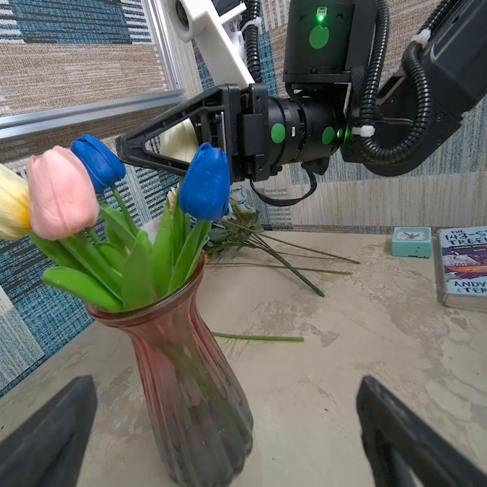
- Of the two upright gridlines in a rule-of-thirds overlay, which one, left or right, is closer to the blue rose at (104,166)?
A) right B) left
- B
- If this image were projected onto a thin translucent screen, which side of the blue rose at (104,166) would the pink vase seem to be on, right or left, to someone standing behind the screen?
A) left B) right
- A
